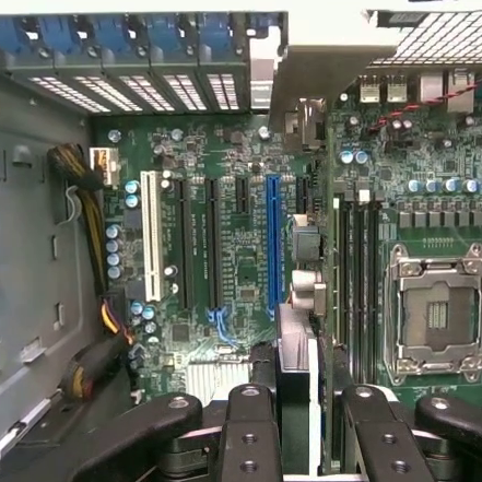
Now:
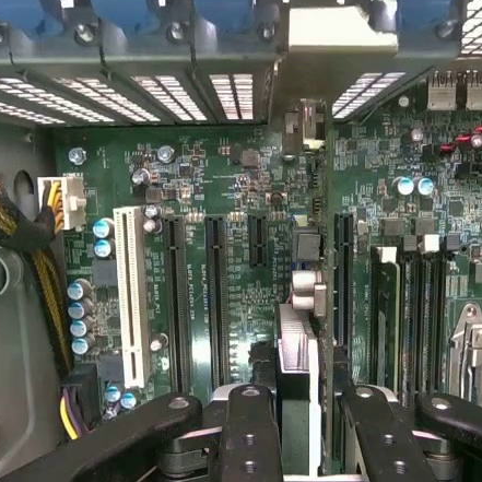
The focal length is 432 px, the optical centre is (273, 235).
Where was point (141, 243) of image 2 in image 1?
[159, 198]
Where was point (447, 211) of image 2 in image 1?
[379, 176]
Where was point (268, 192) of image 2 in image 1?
[250, 162]
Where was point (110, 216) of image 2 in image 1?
[137, 178]
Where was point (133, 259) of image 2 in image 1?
[154, 208]
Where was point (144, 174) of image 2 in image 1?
[162, 148]
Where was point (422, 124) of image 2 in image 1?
[359, 113]
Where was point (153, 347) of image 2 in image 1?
[166, 273]
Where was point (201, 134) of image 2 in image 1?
[202, 121]
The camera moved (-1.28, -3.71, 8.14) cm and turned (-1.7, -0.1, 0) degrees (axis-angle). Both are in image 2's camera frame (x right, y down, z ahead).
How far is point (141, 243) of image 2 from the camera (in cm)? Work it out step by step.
Match in image 1: (159, 198)
Lens distortion: small
With the camera's turn undone = (159, 198) rotated by (1.7, 0.1, 0) degrees = (159, 185)
Parallax in y = 185 - 243 = -58 px
Pixels from centre = 185 - 235 = -50 px
Depth = (focal length * move down - pixels from centre * move ahead) / parallax = (432 * (-3.71) - (-50) * 8.14) / (-58) = (-1602.72 - (-407)) / (-58) = -1195.72 / (-58) = 20.6 cm
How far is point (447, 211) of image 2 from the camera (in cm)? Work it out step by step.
Match in image 1: (379, 176)
Lens distortion: small
With the camera's turn undone = (379, 176) rotated by (1.7, 0.1, 0) degrees = (380, 163)
Parallax in x = 380 - 447 = -67 px
Pixels from centre = 380 - 273 = 107 px
Depth = (focal length * move right - pixels from centre * move ahead) / parallax = (432 * (-1.28) - 107 * 8.14) / (-67) = (-552.96 - 870.98) / (-67) = -1423.94 / (-67) = 21.3 cm
